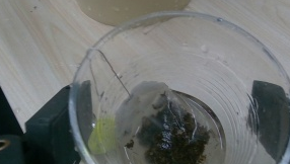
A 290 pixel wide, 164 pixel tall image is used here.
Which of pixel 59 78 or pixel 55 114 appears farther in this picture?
pixel 59 78

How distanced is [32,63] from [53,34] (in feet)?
0.115

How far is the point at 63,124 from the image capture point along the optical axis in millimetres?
72

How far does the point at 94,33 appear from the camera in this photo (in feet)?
0.694

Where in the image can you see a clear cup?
(185, 108)

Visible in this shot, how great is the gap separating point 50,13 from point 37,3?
0.079 ft

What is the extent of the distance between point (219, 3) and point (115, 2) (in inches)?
4.39

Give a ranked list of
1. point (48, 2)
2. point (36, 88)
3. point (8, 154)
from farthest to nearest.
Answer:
point (48, 2)
point (36, 88)
point (8, 154)

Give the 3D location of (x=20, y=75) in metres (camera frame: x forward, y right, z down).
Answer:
(0.190, -0.106, -0.006)

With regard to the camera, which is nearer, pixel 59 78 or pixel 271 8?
pixel 59 78

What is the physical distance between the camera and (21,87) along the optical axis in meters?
0.184

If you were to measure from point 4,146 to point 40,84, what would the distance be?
132 mm

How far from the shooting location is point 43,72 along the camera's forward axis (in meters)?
0.190

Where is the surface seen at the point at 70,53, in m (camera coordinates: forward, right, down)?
(0.200, -0.067, -0.026)

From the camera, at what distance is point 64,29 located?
0.216 meters

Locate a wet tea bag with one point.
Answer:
[164, 134]

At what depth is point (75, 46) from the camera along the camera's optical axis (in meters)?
0.205

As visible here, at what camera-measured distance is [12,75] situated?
0.625 ft

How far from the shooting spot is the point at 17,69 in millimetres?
193
